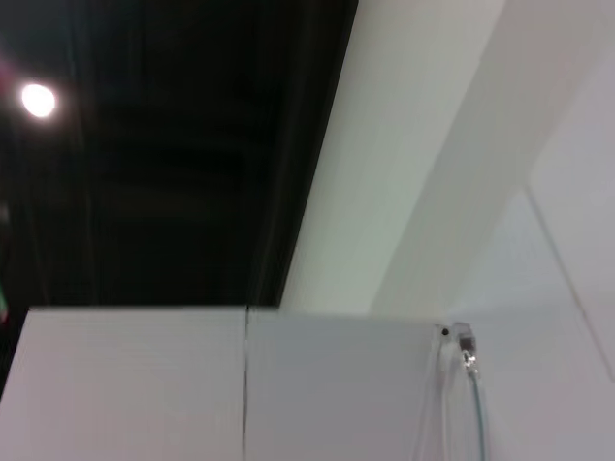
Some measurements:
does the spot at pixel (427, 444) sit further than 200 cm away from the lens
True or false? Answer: False
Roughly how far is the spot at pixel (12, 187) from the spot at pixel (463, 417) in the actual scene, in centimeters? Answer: About 315.3 cm
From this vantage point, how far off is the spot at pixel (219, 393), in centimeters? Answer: About 99.8 cm
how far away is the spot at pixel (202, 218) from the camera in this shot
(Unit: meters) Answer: About 3.518 m
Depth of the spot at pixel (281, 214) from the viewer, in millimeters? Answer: About 3119 mm
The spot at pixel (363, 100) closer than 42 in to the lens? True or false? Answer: False
